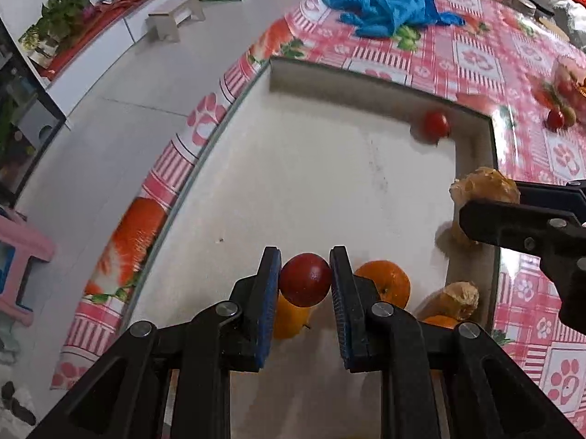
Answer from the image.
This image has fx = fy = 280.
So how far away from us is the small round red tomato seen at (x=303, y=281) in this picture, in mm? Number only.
106
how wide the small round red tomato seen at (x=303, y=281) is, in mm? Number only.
22
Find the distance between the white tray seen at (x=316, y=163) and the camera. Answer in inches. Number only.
8.7
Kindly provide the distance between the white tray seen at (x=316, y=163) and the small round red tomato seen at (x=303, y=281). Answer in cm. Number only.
12.6
